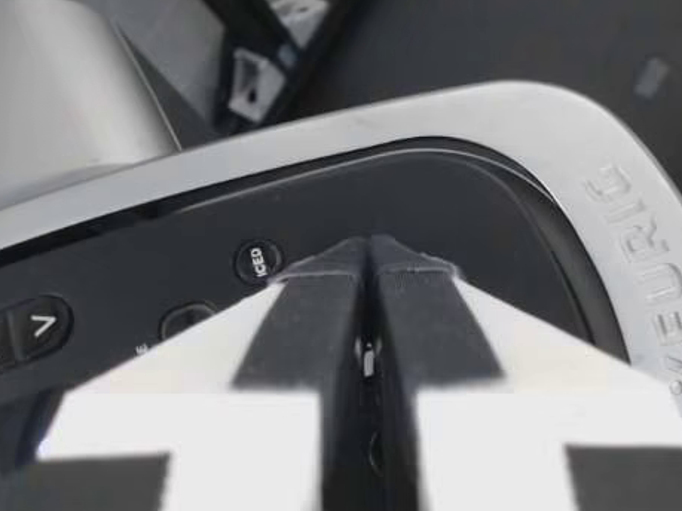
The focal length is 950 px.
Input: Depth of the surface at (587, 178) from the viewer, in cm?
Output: 16.8 cm.
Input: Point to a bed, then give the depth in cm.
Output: No bed in view, so I can't say.
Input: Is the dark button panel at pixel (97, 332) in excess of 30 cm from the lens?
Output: No.
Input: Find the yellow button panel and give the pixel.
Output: This photo doesn't show any yellow button panel.
